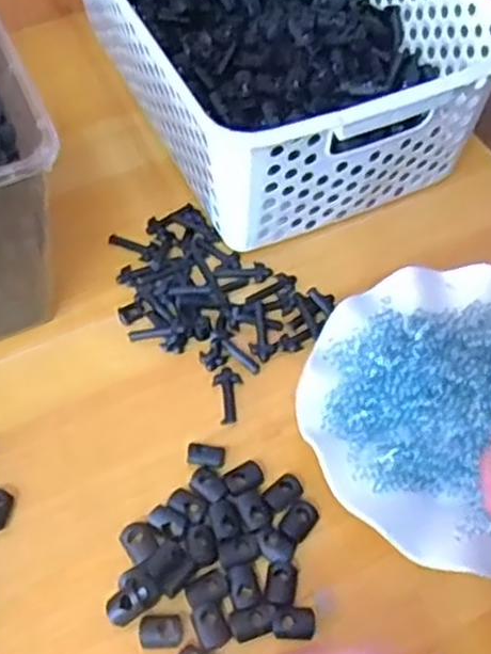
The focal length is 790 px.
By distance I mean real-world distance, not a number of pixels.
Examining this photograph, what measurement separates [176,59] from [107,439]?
287mm

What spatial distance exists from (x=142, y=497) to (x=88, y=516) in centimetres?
2.9

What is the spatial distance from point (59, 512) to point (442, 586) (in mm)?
200

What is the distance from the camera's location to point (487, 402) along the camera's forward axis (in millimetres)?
431

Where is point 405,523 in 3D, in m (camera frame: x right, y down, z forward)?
(0.079, 0.098, 0.394)

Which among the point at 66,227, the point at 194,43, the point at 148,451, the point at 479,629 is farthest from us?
the point at 194,43

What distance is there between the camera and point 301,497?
0.42m

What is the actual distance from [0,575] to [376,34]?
0.42m

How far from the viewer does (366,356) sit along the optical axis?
1.426 feet

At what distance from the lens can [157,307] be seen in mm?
480

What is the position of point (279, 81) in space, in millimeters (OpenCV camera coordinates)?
(23, -166, 538)

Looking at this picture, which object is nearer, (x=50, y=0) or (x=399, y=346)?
(x=399, y=346)

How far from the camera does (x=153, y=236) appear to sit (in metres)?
0.52

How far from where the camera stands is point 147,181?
0.55 m

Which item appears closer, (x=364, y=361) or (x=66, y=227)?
(x=364, y=361)

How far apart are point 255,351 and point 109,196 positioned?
16.0cm

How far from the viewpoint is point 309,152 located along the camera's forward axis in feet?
1.44

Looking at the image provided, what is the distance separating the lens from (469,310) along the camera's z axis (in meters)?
0.46

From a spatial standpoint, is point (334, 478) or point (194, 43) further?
point (194, 43)

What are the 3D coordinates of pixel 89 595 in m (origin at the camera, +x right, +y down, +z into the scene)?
(-0.076, 0.132, 0.388)

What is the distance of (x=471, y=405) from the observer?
1.411ft

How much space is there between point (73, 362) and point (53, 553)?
4.37 inches

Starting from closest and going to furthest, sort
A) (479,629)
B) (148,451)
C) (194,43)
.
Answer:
1. (479,629)
2. (148,451)
3. (194,43)
